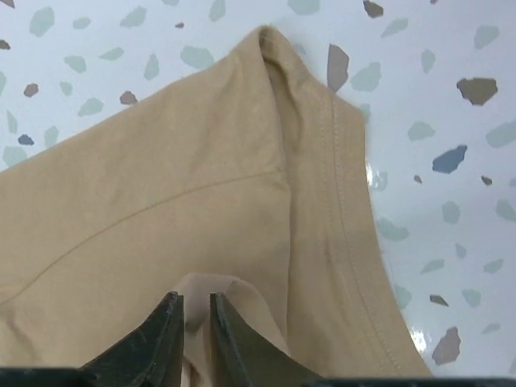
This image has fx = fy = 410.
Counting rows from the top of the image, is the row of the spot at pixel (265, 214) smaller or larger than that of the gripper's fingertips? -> smaller
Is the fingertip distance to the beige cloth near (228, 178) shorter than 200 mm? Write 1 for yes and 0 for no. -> 1
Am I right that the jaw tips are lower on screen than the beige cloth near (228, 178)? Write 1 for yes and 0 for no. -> 1
